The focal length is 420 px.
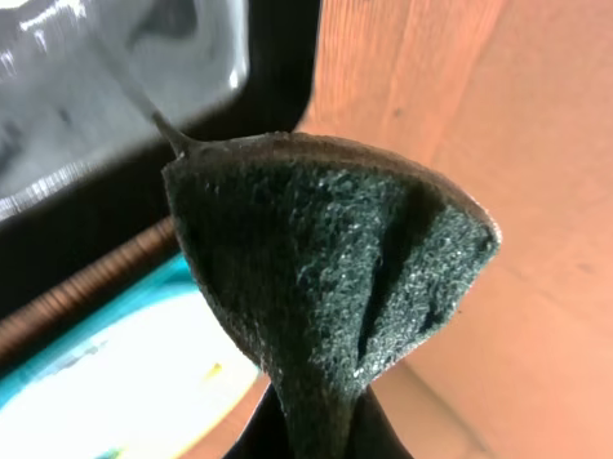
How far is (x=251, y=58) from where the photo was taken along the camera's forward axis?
186 mm

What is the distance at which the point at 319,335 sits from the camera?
0.068 meters

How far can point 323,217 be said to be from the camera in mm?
68

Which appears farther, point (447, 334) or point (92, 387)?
point (447, 334)

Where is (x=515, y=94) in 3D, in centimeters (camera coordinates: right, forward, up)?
(22.2, 43.7, 14.3)

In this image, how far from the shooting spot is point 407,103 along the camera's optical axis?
371mm

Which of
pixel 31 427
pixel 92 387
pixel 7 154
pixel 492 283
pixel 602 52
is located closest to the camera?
pixel 7 154

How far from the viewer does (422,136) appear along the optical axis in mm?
467

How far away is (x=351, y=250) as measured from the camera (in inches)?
2.74

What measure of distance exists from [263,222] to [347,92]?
0.787ft

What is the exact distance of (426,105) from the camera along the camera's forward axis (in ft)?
1.336

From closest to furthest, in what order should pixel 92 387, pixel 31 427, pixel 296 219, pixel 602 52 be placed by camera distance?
pixel 296 219, pixel 31 427, pixel 92 387, pixel 602 52

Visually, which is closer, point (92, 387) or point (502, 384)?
point (92, 387)

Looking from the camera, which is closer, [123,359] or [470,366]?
[123,359]

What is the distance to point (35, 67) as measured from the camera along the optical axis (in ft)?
0.426

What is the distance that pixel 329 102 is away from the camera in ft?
0.915

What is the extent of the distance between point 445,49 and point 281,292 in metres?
0.351

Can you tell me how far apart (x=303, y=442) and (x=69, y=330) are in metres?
0.209

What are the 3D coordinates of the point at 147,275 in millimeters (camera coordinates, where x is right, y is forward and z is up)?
(-91, 243, -26)

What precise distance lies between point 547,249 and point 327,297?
0.560m

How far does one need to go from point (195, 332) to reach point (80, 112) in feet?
0.812

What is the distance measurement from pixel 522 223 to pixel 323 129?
0.370m

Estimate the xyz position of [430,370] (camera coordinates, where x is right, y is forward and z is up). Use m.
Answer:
(0.327, 1.092, -0.372)
